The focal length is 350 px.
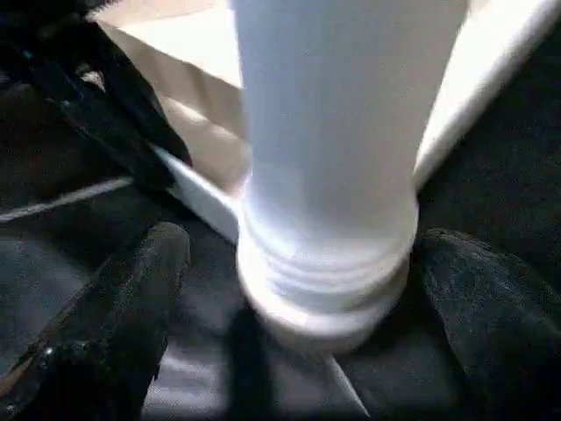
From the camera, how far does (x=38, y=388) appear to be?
0.049 m

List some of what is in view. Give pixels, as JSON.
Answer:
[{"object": "standing leg", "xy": [337, 149]}]

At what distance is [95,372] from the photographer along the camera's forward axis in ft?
0.181
